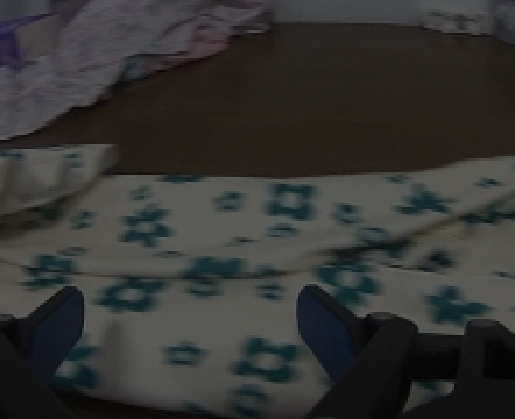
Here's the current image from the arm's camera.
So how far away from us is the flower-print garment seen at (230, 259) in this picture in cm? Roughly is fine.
21 cm
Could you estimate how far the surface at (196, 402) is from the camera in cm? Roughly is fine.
16 cm
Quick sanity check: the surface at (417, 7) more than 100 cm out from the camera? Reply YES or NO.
NO
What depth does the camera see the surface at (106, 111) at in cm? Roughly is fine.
42 cm
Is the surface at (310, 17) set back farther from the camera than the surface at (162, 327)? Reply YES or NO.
YES
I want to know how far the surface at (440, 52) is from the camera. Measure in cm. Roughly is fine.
51 cm
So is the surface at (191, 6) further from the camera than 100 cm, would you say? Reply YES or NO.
NO
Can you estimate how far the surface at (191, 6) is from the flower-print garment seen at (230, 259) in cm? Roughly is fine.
45 cm
